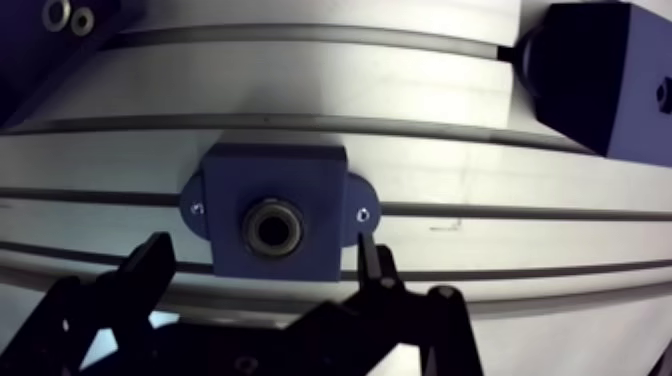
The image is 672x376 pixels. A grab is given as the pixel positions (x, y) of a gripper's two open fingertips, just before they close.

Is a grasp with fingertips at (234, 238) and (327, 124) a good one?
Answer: No

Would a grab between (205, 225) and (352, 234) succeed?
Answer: Yes

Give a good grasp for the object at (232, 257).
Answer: [[202, 206], [356, 211]]

